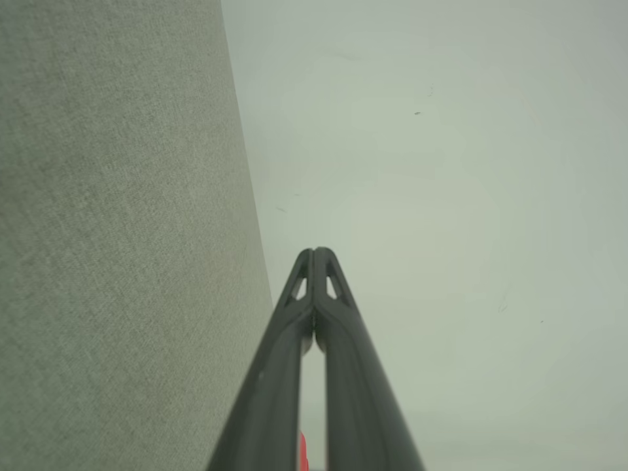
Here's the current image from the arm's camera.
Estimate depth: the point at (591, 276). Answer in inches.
About 23.2 in.
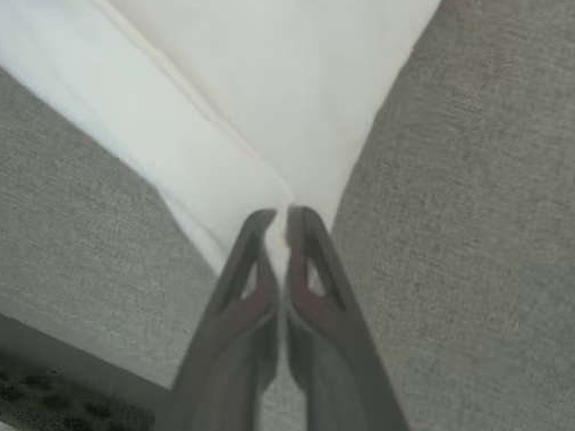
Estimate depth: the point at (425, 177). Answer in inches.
About 6.7 in.
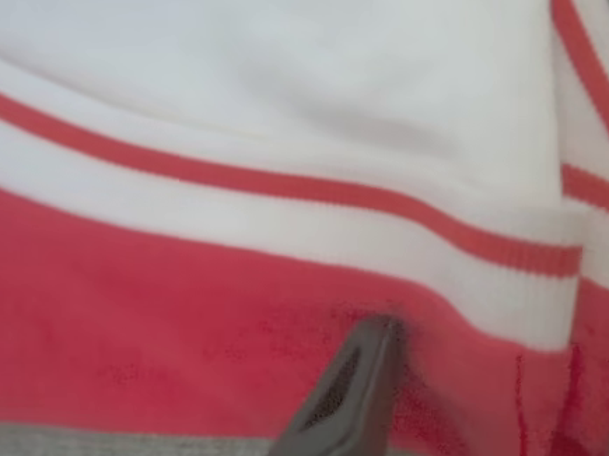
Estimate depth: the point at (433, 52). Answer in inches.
About 4.0 in.
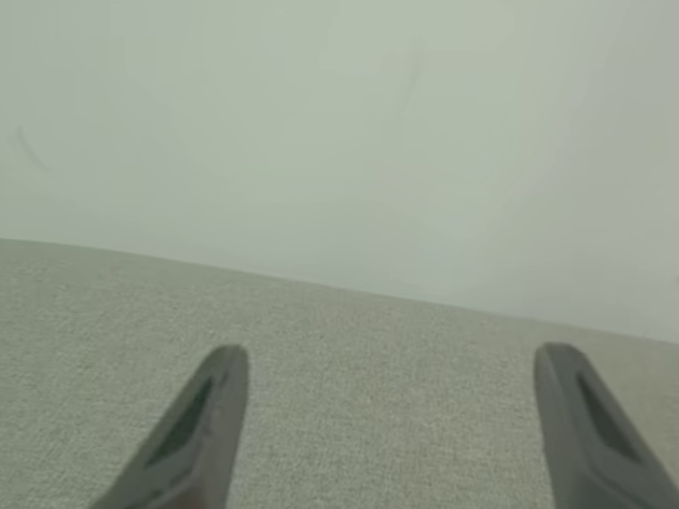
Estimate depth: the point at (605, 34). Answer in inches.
About 22.2 in.
